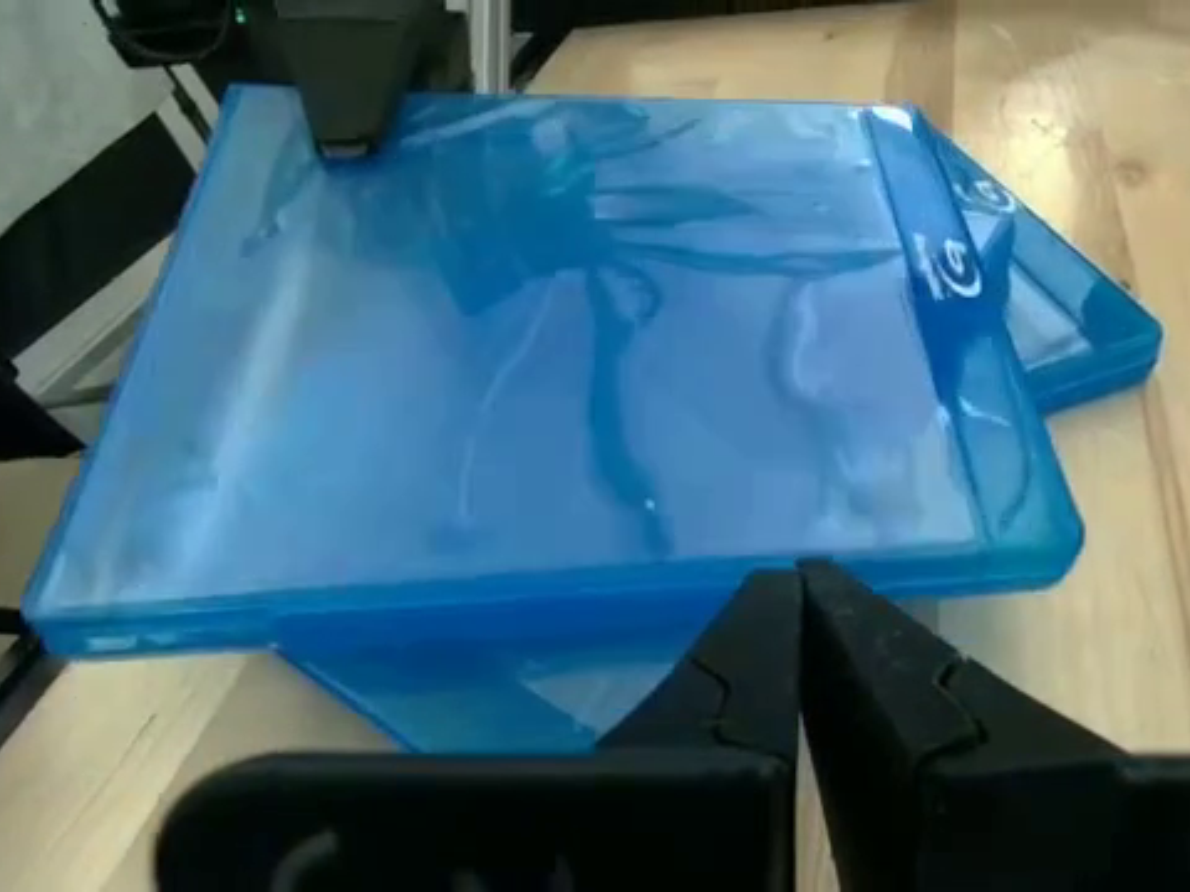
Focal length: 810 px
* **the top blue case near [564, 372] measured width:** 17.0 cm
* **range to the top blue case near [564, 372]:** 15.2 cm
